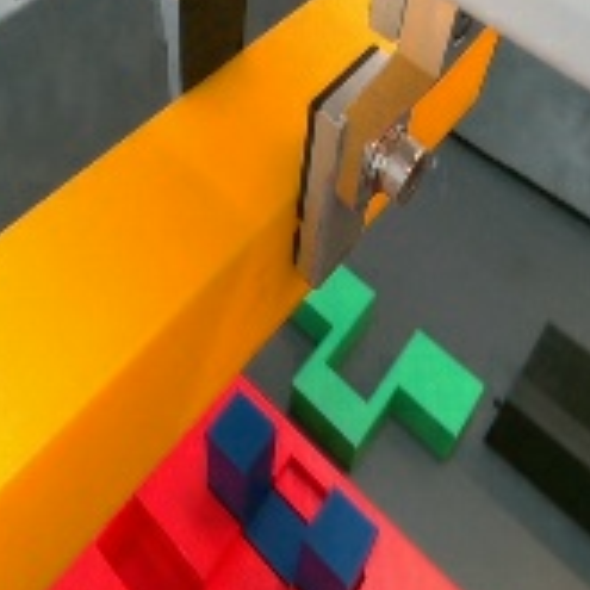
Is it the case that the spot at pixel [252, 466] is closer to the camera than the spot at pixel [309, 380]? Answer yes or no.
Yes
Is it the case that the spot at pixel [5, 341] is closer to the camera than the spot at pixel [202, 230]? Answer yes or no.
Yes
Is it the case that the spot at pixel [23, 105] is closer to the camera than the spot at pixel [198, 337]? Answer yes or no.
No
What's the distance to the spot at pixel [84, 516] from the camera position?
Roughly 12.0 centimeters
Using depth, how far is the spot at pixel [23, 105] from the spot at pixel [84, 516]?
Roughly 37.6 centimeters
Distance, the spot at pixel [309, 380] to the spot at pixel [198, 337]?
Roughly 31.3 centimeters
